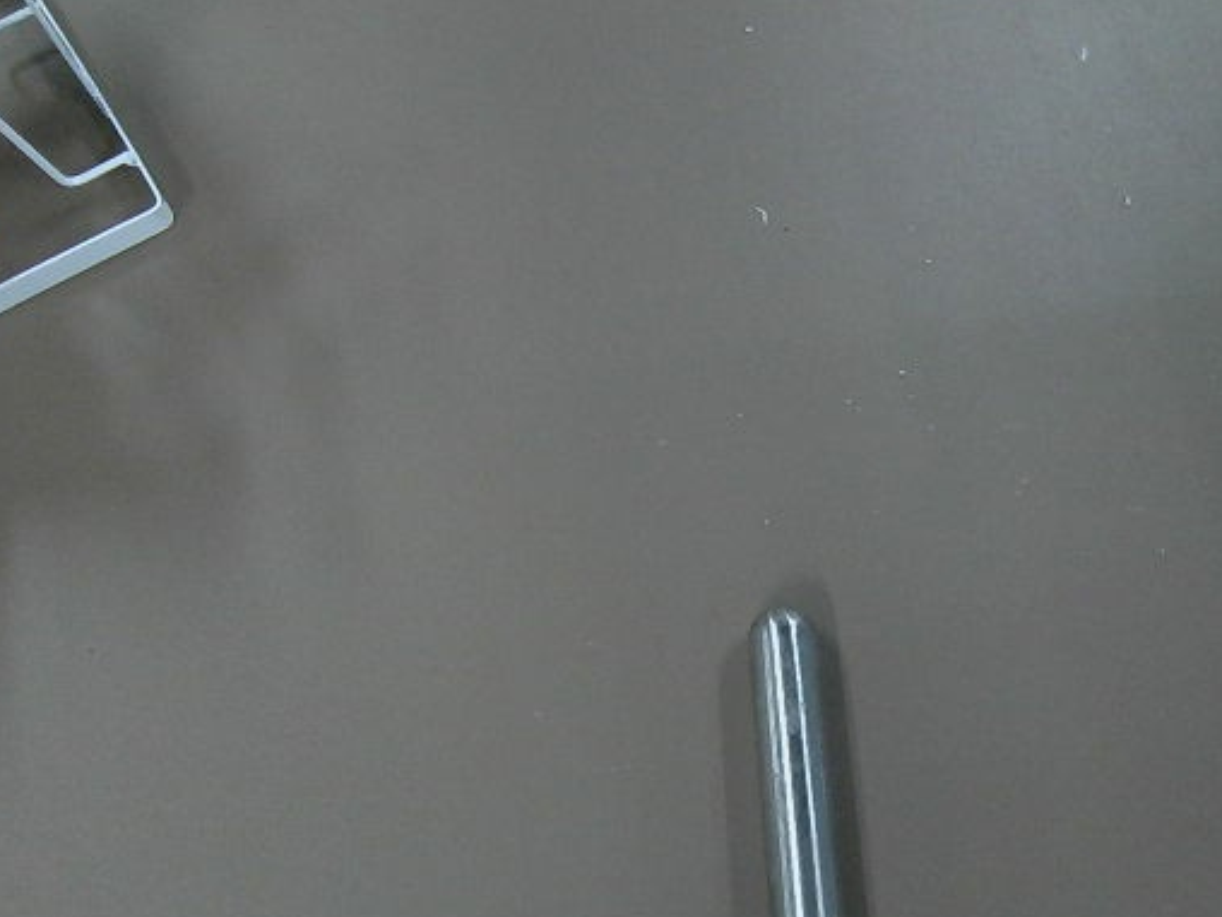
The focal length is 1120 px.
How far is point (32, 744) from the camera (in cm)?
37.3
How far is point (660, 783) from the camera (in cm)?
38.8
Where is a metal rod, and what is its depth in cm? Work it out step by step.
Position in the image: (790, 706)
Opposite edges: (767, 833), (832, 827)
Size in pixels = √((832 − 767)² + (833 − 827)²) = 65 px
Actual size ≈ 2.2 cm
Depth = focal length × actual size / size in pixels = 1120 × 2.2 / 65 = 37.9 cm
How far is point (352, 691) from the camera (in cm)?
38.6
